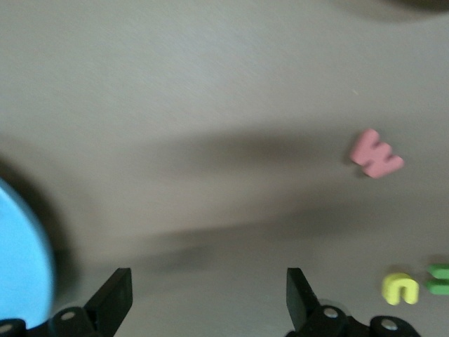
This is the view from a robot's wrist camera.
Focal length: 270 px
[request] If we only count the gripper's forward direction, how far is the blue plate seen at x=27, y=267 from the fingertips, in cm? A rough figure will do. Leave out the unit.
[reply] 5
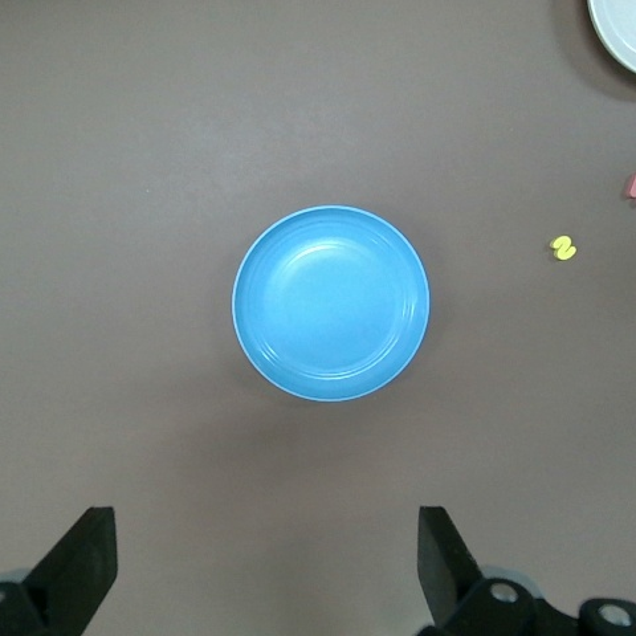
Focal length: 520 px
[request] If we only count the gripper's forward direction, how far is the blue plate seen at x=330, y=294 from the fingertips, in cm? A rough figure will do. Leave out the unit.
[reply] 37
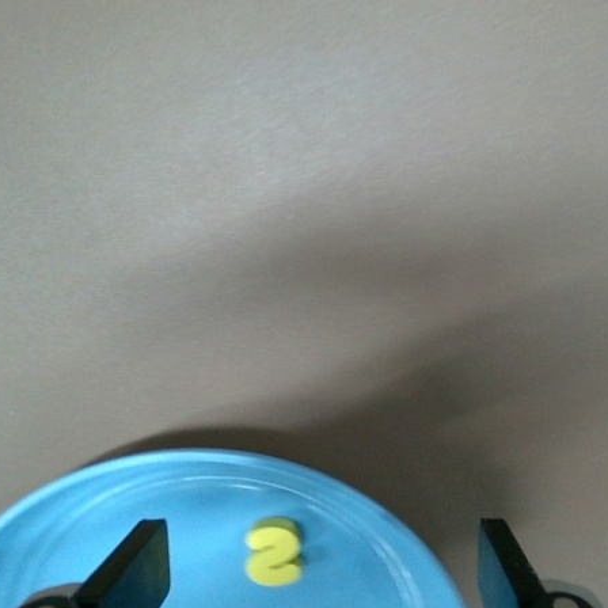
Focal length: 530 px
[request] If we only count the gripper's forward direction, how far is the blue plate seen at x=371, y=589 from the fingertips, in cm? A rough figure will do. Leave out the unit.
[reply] 4
